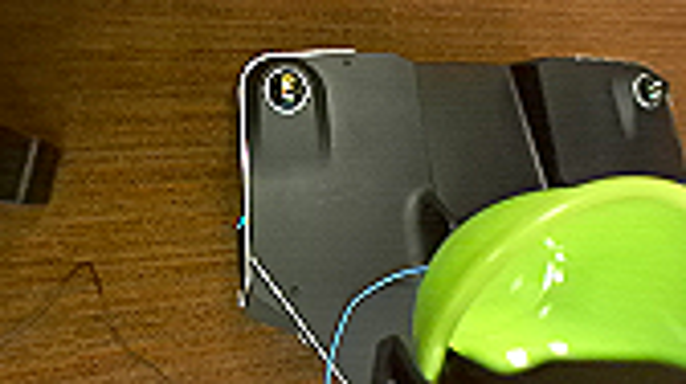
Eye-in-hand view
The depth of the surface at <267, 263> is 406 millimeters.
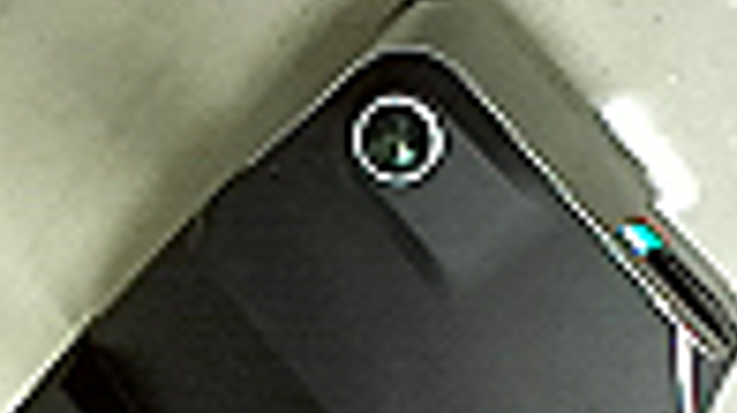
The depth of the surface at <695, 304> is 412 millimeters.
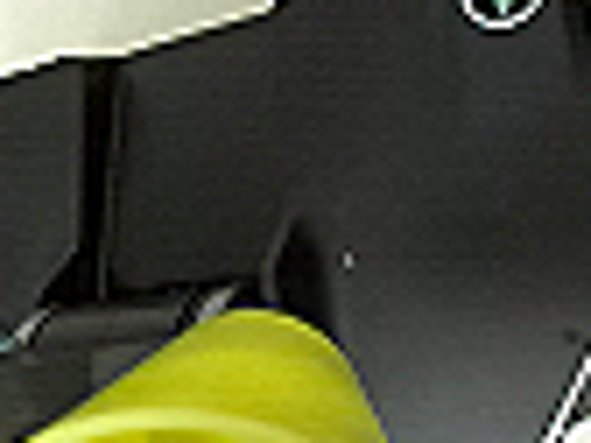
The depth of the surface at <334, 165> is 456 millimeters.
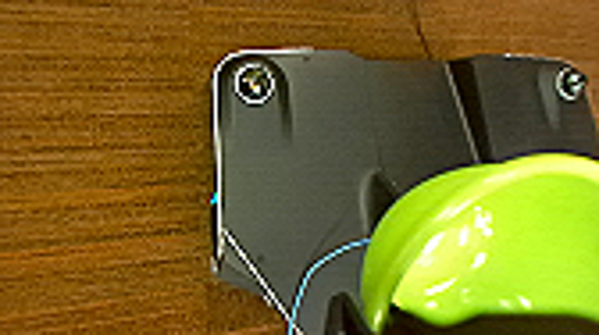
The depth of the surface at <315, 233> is 418 millimeters.
